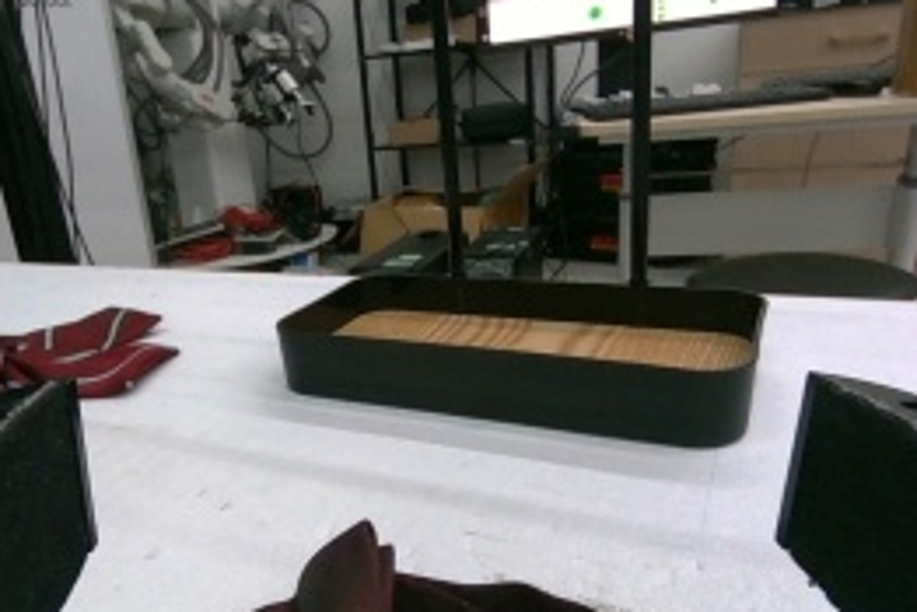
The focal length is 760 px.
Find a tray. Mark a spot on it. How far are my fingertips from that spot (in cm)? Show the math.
Where the fingertips would meet: at (413, 421), depth ≈ 11.2 cm
Tray: at (523, 393), depth ≈ 29.0 cm
Forward = object depth - fingertip depth = 29.0 - 11.2 = 17.8 cm
Right of the fingertips ≈ 5.6 cm
Down from the fingertips ≈ 0.0 cm
Straight-line distance = √(forward² + right² + down²) = √(17.8² + 5.6² + 0.0²) = 18.7 cm
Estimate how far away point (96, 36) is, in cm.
235.2
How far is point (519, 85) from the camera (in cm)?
312.4
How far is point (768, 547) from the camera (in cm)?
21.1
